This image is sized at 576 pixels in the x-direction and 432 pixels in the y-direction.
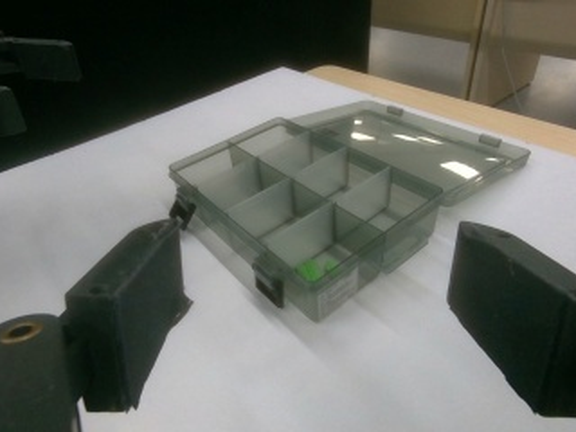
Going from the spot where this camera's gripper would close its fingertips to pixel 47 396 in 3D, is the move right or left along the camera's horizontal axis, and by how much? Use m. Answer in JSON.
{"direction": "left", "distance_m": 0.035}

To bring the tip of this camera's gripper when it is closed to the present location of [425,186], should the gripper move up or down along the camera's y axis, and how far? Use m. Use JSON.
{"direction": "up", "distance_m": 0.029}

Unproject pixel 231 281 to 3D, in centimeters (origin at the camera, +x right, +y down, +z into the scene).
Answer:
(-4.2, 4.8, 28.7)

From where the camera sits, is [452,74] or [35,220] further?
[452,74]

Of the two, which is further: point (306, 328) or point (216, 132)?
point (216, 132)

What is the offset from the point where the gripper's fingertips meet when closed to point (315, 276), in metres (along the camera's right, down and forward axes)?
(0.013, 0.036, 0.165)

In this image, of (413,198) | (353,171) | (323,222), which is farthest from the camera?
(353,171)

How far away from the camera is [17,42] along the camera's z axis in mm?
251

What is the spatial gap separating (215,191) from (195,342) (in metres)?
0.130

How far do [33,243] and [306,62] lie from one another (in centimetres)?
84.1

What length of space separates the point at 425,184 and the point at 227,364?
0.614ft

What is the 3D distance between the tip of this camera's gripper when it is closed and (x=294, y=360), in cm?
14.4

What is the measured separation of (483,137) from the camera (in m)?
0.386

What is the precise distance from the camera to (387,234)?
0.252 m

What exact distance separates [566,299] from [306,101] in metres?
0.497

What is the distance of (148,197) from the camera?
1.271 feet

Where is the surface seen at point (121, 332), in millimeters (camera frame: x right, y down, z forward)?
(-26, 18, 61)

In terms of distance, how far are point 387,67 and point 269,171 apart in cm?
214.9

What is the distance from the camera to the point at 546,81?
1.961 meters

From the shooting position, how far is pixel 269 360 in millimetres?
234

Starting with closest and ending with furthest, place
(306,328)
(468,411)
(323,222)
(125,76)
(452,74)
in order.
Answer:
(468,411), (306,328), (323,222), (125,76), (452,74)

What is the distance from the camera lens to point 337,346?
23.8 centimetres

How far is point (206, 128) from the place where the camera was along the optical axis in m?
0.494

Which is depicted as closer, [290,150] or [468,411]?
[468,411]

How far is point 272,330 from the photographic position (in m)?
0.251

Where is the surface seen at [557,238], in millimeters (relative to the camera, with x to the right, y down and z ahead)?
(198, 17, 291)

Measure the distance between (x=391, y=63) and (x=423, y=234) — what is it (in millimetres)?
2236
